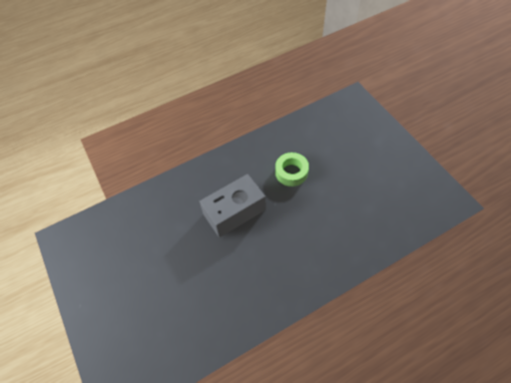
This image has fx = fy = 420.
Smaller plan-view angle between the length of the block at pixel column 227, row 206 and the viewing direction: 60 degrees
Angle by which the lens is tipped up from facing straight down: 31 degrees
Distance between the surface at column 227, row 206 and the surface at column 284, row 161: 132 mm
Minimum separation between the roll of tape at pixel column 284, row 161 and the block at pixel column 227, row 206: 47 mm
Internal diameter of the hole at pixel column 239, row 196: 24 mm
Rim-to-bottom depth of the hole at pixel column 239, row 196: 6 mm
